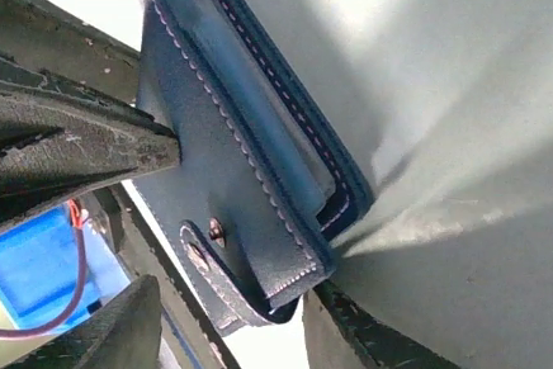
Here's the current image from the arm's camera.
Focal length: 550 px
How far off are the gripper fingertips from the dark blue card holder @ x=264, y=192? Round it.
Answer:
4 cm
